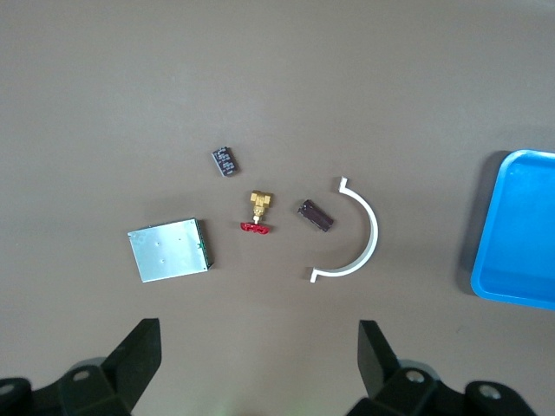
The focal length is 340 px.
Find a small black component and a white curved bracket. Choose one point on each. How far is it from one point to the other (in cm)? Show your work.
Small black component: at (309, 210), depth ≈ 59.4 cm
White curved bracket: at (365, 256), depth ≈ 59.8 cm
Difference in the image plane ≈ 13.0 cm
Depth difference = 59.8 - 59.4 = 0.4 cm
Total distance = √(difference in the image plane² + depth difference²) = √(13.0² + 0.4²) = 13.0 cm
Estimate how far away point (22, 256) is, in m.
0.670
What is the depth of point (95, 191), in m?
0.636
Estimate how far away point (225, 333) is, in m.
0.668
